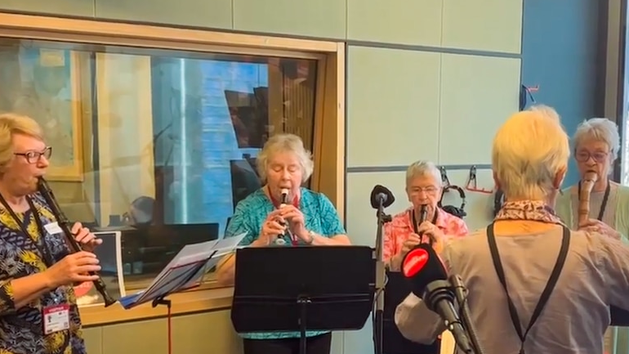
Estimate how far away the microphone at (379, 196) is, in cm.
279.7
